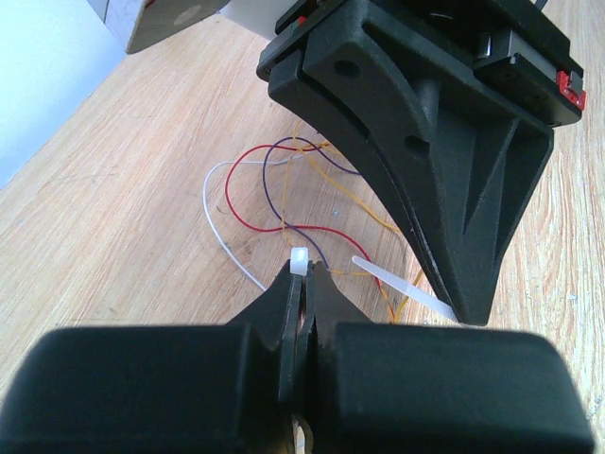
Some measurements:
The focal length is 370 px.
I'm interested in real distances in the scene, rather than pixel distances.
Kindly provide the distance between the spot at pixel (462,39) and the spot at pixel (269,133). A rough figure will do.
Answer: Around 276 mm.
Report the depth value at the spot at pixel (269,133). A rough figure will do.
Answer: Around 378 mm.
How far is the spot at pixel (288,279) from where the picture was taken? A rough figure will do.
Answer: Around 117 mm.
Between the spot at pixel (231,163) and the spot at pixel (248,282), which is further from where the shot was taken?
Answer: The spot at pixel (231,163).
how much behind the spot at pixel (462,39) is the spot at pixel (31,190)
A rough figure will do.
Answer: Around 312 mm.
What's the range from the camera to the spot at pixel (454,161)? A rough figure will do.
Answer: Around 133 mm.
